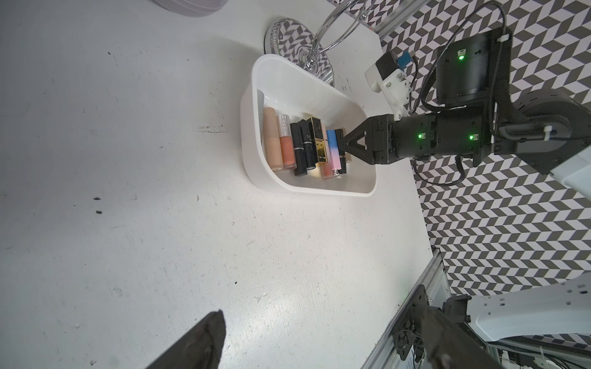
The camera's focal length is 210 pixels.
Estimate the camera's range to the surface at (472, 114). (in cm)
25.1 cm or so.
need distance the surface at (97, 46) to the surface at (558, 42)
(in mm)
My estimate is 847 mm.
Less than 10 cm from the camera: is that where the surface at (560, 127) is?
No
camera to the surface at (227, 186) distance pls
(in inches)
I'd estimate 10.3 in.
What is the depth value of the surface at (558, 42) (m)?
The depth is 0.479 m.
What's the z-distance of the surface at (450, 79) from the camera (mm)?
Approximately 248 mm.
